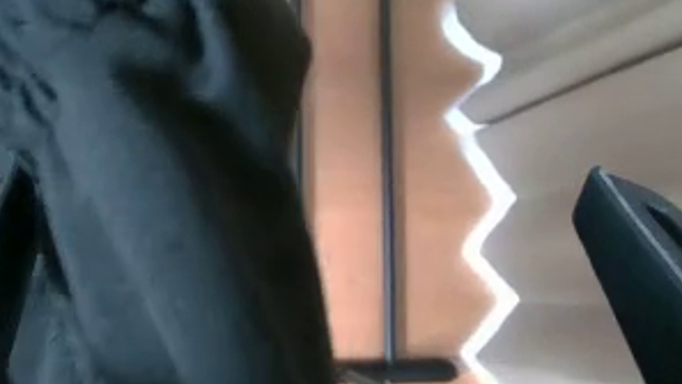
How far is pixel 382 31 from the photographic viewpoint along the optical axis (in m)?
1.344

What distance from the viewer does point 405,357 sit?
1.320 meters

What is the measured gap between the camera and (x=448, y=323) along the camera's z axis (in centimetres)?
134.4

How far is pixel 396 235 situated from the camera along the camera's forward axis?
1330 millimetres

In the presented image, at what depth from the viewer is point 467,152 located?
1366 millimetres

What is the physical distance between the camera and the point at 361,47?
4.377 ft

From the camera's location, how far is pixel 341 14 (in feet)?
4.357

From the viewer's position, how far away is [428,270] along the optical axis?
1.340 m

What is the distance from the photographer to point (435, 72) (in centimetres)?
136.1
